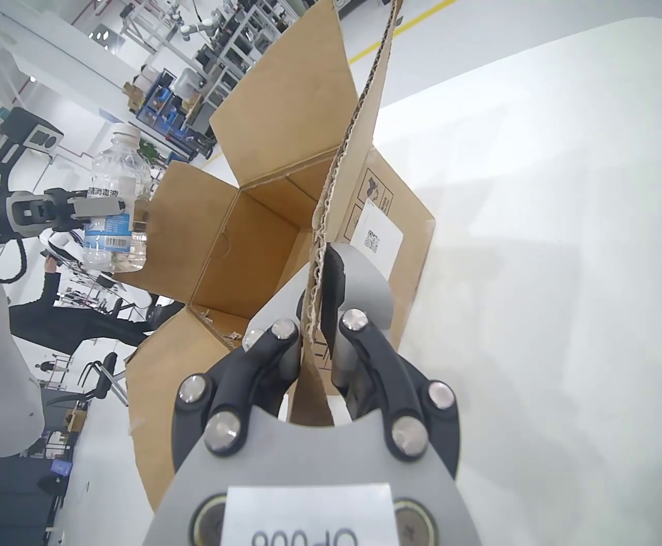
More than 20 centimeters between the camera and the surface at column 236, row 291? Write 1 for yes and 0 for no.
1
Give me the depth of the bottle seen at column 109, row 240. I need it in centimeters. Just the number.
28.5
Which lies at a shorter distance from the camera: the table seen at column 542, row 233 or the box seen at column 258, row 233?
table
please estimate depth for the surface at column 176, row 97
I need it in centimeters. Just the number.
467.6
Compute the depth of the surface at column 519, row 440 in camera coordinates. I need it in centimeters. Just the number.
18.7
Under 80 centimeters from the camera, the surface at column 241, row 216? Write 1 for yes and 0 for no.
1
